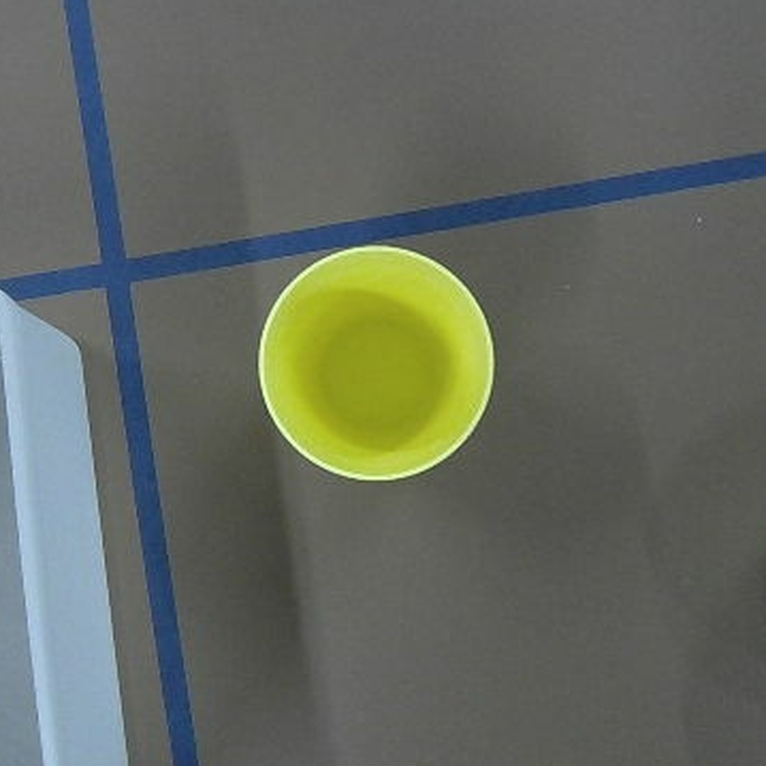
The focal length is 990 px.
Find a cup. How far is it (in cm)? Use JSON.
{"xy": [374, 353], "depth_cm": 40.4}
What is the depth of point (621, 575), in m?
0.397
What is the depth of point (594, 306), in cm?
40.6
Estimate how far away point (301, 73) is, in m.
0.418
